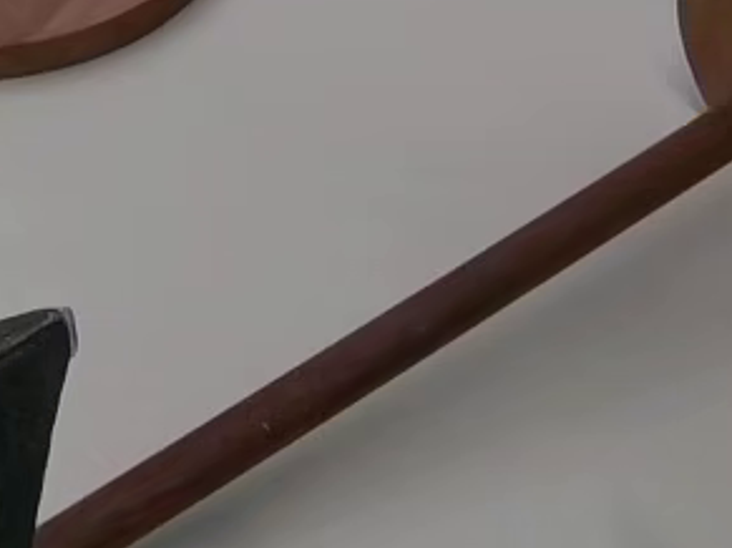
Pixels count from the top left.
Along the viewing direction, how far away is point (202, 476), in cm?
The camera is 16 centimetres from point (202, 476).
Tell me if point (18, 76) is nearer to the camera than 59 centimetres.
yes
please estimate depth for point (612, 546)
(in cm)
18 centimetres.
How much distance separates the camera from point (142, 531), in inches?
Approximately 6 inches.
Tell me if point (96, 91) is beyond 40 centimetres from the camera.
no
